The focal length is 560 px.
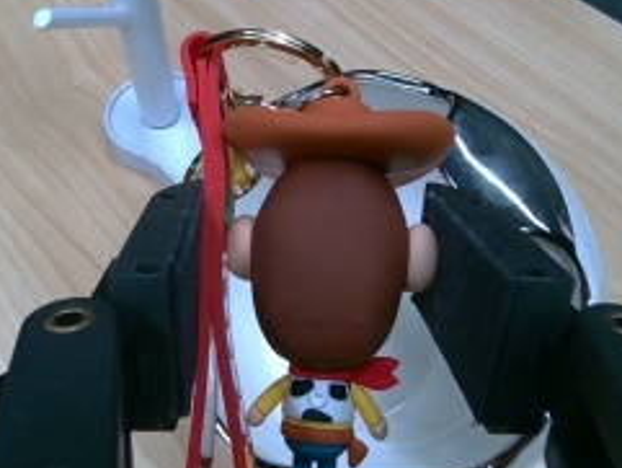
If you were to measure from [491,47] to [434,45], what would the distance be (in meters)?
0.033

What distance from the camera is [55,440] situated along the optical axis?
51mm

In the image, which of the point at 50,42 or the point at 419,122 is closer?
the point at 419,122

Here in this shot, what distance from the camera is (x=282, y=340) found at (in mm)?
89

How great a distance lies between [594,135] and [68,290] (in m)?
0.280

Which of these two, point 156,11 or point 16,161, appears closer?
point 156,11

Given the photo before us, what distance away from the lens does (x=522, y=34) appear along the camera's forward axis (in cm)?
34.3

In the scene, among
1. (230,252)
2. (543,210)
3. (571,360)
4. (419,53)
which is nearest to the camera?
(571,360)

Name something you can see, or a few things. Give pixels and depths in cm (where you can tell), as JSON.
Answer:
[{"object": "gold key ring", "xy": [272, 42]}, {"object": "cowboy-doll keychain", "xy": [331, 275], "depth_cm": 8.6}, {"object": "red strap", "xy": [210, 288]}, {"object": "shiny metal bowl", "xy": [512, 197], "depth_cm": 14.5}]

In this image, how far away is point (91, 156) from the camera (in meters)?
0.286

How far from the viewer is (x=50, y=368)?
60 millimetres

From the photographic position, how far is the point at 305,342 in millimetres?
87

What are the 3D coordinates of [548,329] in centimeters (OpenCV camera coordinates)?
(3.1, 1.3, 7.7)

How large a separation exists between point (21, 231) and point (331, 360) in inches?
8.98

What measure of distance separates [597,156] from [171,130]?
0.221 m

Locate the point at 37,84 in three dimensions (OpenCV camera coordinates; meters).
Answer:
(-0.158, -0.086, 0.308)

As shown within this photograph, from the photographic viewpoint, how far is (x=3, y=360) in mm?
233

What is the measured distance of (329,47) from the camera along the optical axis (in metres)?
0.332
